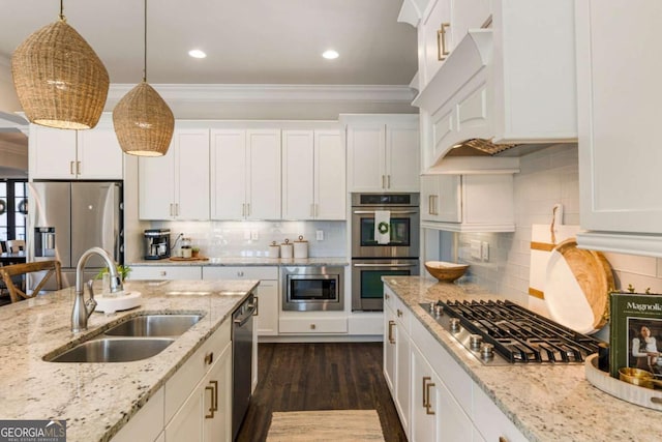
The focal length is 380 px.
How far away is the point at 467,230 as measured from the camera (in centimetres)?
236

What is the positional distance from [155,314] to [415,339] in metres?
1.37

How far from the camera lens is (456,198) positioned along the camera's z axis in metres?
2.42

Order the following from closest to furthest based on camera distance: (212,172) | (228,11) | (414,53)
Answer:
1. (228,11)
2. (414,53)
3. (212,172)

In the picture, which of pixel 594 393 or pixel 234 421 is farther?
pixel 234 421

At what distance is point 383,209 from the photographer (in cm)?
407

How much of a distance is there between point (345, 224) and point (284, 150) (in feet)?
3.72

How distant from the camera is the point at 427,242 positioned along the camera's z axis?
13.0ft

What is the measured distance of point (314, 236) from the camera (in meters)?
4.62

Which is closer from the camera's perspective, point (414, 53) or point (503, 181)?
point (503, 181)

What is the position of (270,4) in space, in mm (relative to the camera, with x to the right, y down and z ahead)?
(-448, -1600, 2793)

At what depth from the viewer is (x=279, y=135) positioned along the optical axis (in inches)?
169

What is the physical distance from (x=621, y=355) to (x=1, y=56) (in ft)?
17.0

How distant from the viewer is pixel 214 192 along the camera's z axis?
427 centimetres

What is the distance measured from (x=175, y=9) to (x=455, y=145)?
97.4 inches

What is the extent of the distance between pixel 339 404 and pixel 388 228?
1.87 metres

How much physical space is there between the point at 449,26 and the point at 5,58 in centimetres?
430

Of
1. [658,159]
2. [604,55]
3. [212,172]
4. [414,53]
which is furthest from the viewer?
[212,172]

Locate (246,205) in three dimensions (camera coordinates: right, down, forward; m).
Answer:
(-0.96, -0.18, 4.28)

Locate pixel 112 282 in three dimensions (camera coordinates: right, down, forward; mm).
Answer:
(-971, 271, 1675)

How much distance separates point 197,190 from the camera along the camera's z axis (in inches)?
168

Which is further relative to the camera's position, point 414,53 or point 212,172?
point 212,172

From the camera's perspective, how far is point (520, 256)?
7.31 ft
